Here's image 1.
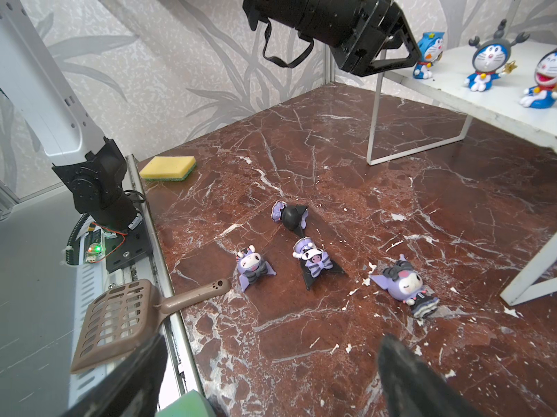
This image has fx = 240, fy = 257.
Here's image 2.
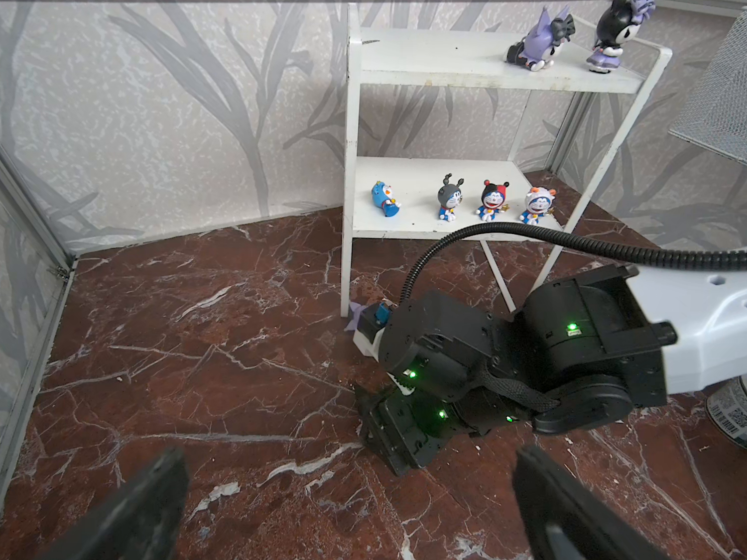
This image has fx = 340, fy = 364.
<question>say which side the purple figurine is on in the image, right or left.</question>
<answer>right</answer>
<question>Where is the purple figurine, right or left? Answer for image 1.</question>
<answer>right</answer>
